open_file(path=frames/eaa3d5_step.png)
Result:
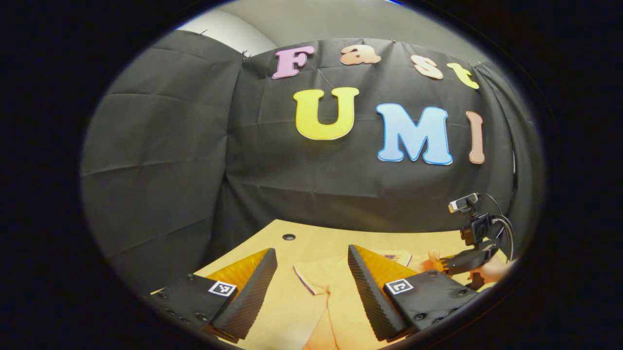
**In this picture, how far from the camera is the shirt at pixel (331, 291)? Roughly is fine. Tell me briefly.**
325 millimetres from the camera.

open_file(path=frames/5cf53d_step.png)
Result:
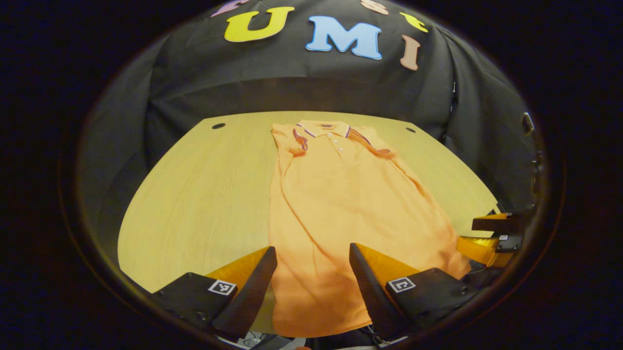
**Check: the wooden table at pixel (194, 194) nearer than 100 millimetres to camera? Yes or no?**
no

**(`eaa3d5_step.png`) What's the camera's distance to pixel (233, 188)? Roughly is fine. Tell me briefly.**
957 millimetres.

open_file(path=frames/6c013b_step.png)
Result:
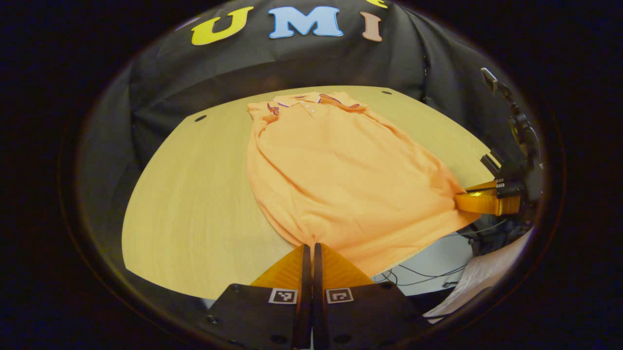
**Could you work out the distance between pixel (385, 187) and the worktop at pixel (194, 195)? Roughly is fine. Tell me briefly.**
approx 310 millimetres

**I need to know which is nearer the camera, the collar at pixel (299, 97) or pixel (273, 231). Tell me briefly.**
It's pixel (273, 231).

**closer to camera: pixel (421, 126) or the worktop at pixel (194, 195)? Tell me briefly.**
The worktop at pixel (194, 195).

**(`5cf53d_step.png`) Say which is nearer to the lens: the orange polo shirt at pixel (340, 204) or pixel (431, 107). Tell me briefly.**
The orange polo shirt at pixel (340, 204) is closest.

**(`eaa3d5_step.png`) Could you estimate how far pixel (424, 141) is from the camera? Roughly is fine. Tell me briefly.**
Looks like 606 millimetres.

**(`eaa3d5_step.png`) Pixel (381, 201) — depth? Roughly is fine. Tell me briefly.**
Pixel (381, 201) sits about 694 millimetres away.

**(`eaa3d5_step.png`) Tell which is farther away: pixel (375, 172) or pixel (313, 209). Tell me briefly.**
pixel (313, 209)

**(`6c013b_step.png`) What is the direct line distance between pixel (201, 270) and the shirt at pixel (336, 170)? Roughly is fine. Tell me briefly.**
My estimate is 254 millimetres.

